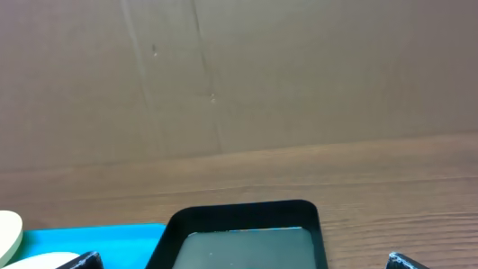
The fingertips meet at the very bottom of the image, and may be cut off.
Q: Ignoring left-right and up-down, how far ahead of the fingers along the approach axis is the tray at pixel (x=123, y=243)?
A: approximately 10.0 in
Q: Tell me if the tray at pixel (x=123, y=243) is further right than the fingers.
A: no
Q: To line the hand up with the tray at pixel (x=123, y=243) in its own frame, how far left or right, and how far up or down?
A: 6.7 in to the left; 8.1 in down
